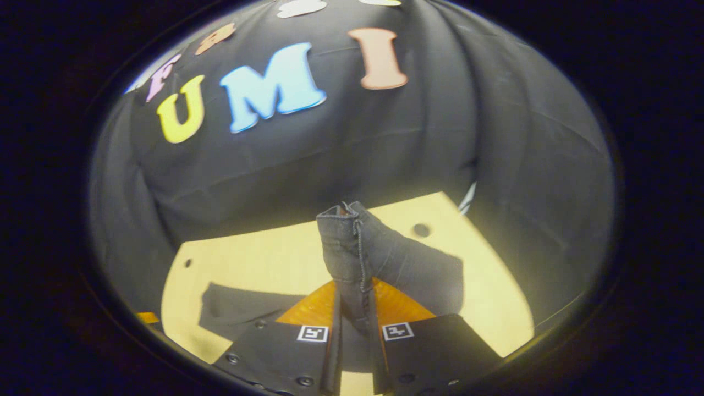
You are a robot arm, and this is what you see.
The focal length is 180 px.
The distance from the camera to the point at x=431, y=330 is 60 mm.
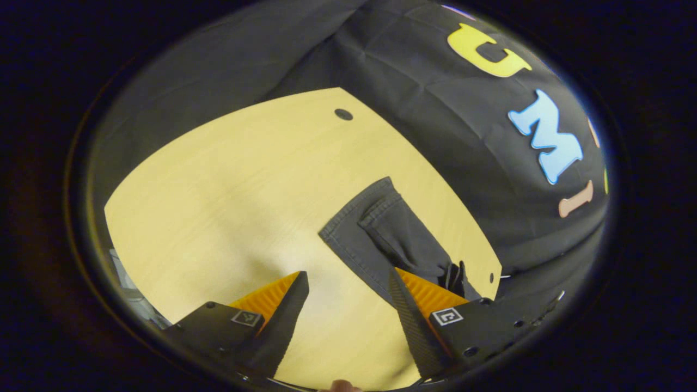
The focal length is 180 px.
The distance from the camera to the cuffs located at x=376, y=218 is 291 mm.
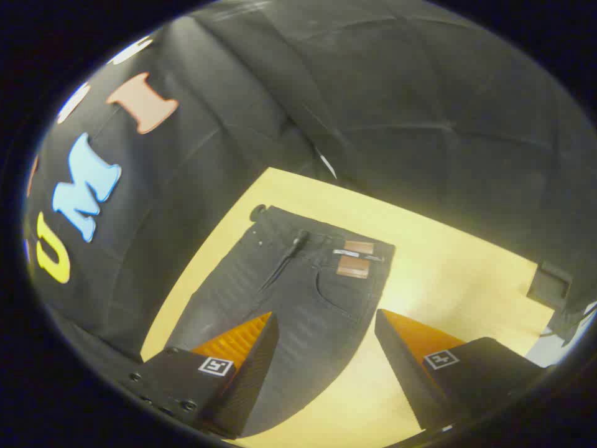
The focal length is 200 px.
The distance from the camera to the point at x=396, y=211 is 375 mm.
